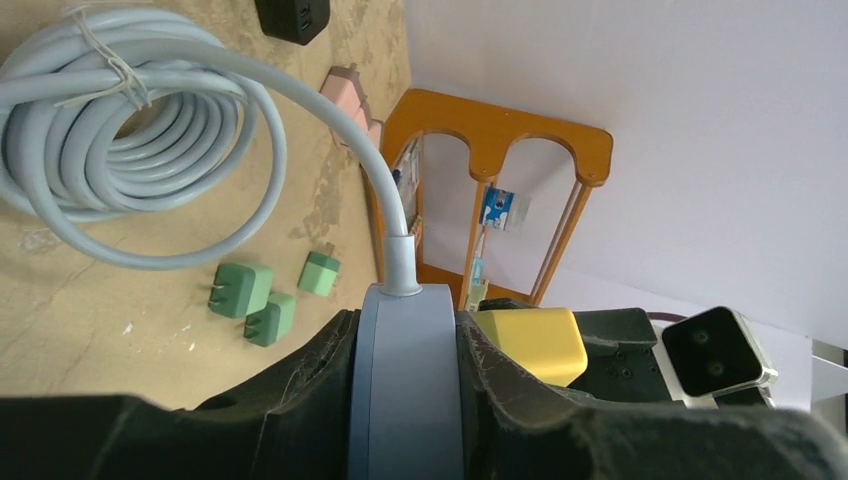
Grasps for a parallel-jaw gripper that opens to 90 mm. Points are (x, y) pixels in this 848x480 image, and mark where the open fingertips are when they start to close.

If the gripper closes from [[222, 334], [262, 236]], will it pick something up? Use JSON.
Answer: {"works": true}

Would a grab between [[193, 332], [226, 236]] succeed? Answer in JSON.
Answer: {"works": false, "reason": "misses"}

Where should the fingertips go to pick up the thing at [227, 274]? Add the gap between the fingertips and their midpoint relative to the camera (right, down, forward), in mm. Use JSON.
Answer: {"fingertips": [[227, 327], [253, 240]], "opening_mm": 78, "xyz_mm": [-163, 34, 369]}

